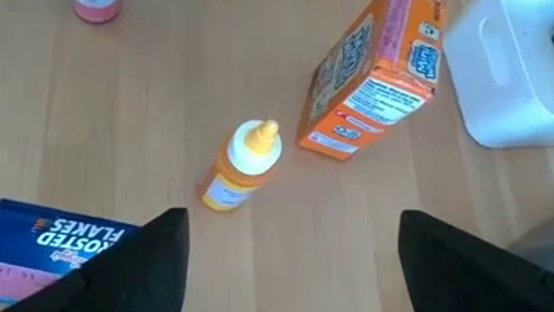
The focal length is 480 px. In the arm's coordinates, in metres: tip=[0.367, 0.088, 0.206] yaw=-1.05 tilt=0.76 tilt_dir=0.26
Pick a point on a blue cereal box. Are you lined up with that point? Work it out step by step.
Blue cereal box: pixel (46, 254)
Where the gripper would land if lowered straight down: (190, 297)
Offset right in the image ≈ -0.070 m
Offset up in the image ≈ 0.007 m
Image right, in the arm's axes = (cos(yaw), sin(yaw)) = (cos(-1.05), sin(-1.05)) = (0.498, -0.867)
Image up, in the arm's axes = (-sin(yaw), cos(yaw)) = (0.867, 0.498)
Move = offset right * image right + offset up * image up = -0.070 * (0.498, -0.867) + 0.007 * (0.867, 0.498) = (-0.029, 0.064) m
New position = tip + move = (0.367, 0.088) + (-0.029, 0.064) = (0.338, 0.152) m
Length of the move = sqrt((-0.029)^2 + 0.064^2) = 0.070 m
Lined up (within 0.02 m)? 0.070 >= 0.02, so no
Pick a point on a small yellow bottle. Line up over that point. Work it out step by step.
Small yellow bottle: pixel (244, 167)
Where the gripper would land if lowered straight down: (190, 297)
Offset right in the image ≈ 0.016 m
Offset up in the image ≈ 0.061 m
Image right, in the arm's axes = (cos(yaw), sin(yaw)) = (cos(-1.05), sin(-1.05)) = (0.498, -0.867)
Image up, in the arm's axes = (-sin(yaw), cos(yaw)) = (0.867, 0.498)
Move = offset right * image right + offset up * image up = 0.016 * (0.498, -0.867) + 0.061 * (0.867, 0.498) = (0.061, 0.017) m
New position = tip + move = (0.367, 0.088) + (0.061, 0.017) = (0.428, 0.105) m
Length of the move = sqrt(0.061^2 + 0.017^2) = 0.063 m
Lined up to begin with (within 0.02 m)? 0.063 >= 0.02, so no
